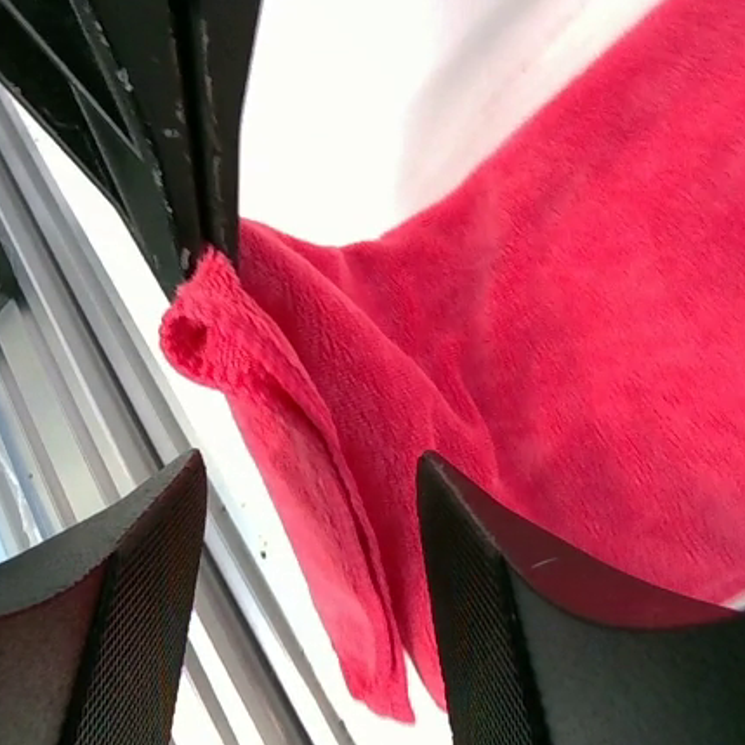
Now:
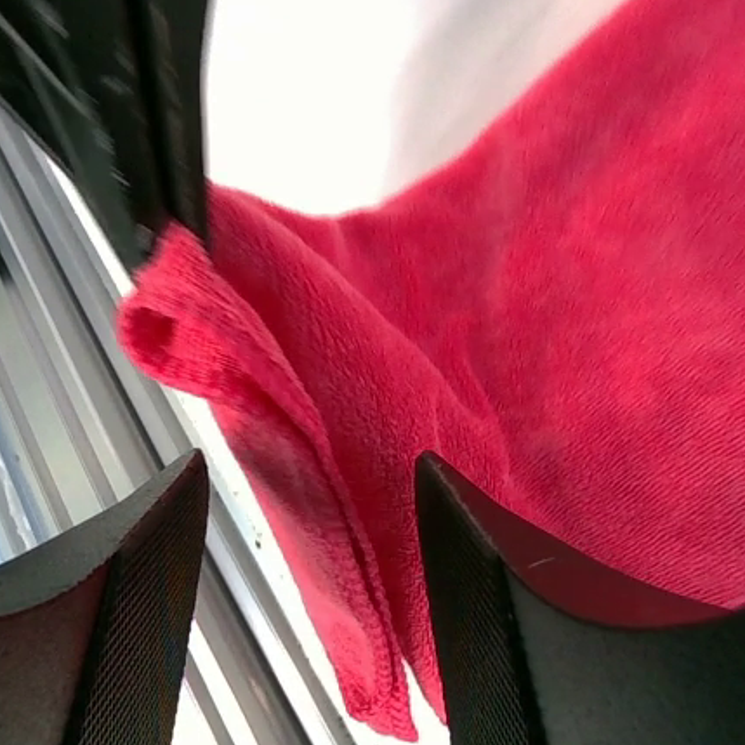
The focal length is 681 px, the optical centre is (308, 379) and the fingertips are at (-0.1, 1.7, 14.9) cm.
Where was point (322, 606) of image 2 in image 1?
[329, 596]
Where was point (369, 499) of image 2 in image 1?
[372, 492]
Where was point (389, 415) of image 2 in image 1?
[391, 419]
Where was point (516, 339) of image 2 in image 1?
[503, 357]
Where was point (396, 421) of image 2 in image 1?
[397, 424]
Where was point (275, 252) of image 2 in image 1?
[290, 275]
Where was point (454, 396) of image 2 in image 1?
[447, 406]
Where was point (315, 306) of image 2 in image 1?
[324, 321]
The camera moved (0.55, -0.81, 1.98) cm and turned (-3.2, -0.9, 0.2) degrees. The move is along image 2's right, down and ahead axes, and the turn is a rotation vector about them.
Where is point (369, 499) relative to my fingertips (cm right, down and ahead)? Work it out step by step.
Same point in image 1: (372, 492)
Lens distortion: small
Without the rotation = (372, 492) rotated by (3.2, 0.9, -0.2) degrees = (383, 453)
Parallax in y = 453 - 499 = -46 px
Pixels from centre = 453 - 379 = 74 px
Depth = (focal length * move down - pixels from centre * move ahead) / parallax = (681 * (-0.81) - 74 * 1.98) / (-46) = (-551.61 - 146.52) / (-46) = -698.13 / (-46) = 15.2 cm
Right of the camera = (x - centre x) * depth / focal length = (369 - 308) * 15.2 / 681 = 1.4 cm
Down from the camera = (y - centre y) * depth / focal length = (499 - 379) * 15.2 / 681 = 2.7 cm
Offset = (right, down, depth) - fingertips = (1.4, 2.7, 15.2) - (-0.1, 1.7, 14.9) = (1.5, 1.0, 0.3) cm
Between the fingers? yes
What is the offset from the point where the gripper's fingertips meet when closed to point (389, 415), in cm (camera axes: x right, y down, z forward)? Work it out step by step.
Same point in image 1: (391, 419)
Lens distortion: small
Without the rotation = (391, 419) rotated by (3.2, 0.9, -0.2) degrees = (402, 381)
Parallax in y = 381 - 415 = -34 px
Pixels from centre = 381 - 379 = 2 px
Depth = (focal length * move down - pixels from centre * move ahead) / parallax = (681 * (-0.81) - 2 * 1.98) / (-34) = (-551.61 - 3.96) / (-34) = -555.57 / (-34) = 16.3 cm
Right of the camera = (x - centre x) * depth / focal length = (389 - 308) * 16.3 / 681 = 1.9 cm
Down from the camera = (y - centre y) * depth / focal length = (415 - 379) * 16.3 / 681 = 0.9 cm
Offset = (right, down, depth) - fingertips = (1.9, 0.9, 16.3) - (-0.1, 1.7, 14.9) = (2.0, -0.8, 1.4) cm
Between the fingers? no
